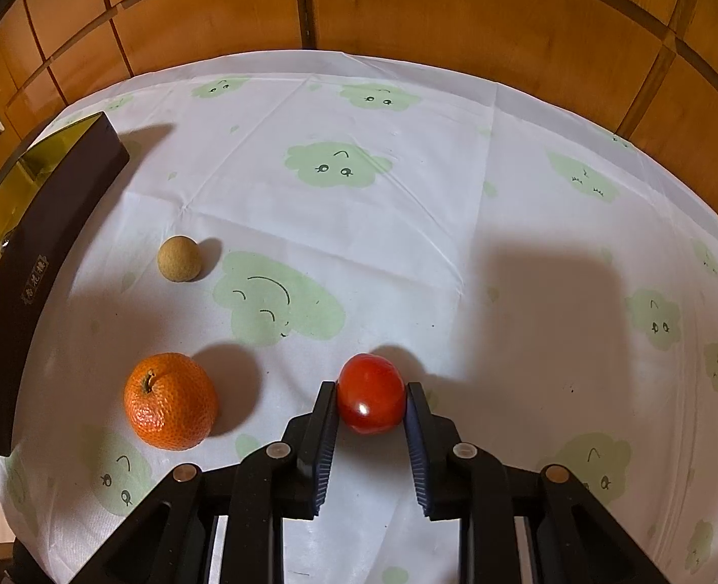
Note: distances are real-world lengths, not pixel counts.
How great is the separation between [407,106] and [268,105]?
0.373 ft

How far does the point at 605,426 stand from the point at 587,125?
29.6cm

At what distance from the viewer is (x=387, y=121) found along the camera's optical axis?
8.12 inches

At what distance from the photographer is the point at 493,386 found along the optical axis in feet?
0.410

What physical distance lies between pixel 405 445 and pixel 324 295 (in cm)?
7.6

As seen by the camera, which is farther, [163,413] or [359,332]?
[359,332]

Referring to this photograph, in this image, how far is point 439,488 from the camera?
6.7cm

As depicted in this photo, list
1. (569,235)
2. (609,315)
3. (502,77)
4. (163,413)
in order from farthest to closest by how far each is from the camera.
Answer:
(502,77) → (569,235) → (609,315) → (163,413)

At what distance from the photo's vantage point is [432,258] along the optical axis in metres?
0.154

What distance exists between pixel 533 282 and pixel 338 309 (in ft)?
0.340

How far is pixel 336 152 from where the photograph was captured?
0.190 m

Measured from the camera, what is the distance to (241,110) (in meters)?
0.219

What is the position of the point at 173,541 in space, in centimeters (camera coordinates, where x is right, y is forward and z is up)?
(-4.0, 4.0, -5.1)

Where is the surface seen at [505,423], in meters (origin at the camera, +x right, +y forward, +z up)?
(0.064, 0.117, -0.057)

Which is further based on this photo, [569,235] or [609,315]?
[569,235]

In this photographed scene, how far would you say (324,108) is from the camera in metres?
0.215

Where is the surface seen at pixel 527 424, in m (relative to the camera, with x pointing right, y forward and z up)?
(0.075, 0.116, -0.059)

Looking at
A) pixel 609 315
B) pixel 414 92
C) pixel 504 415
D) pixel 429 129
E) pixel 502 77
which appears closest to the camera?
pixel 504 415

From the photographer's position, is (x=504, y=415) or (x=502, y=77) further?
(x=502, y=77)

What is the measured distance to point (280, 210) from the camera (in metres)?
0.168

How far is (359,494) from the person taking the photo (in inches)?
4.14

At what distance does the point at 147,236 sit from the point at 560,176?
290mm

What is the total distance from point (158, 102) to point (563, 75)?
0.439 meters
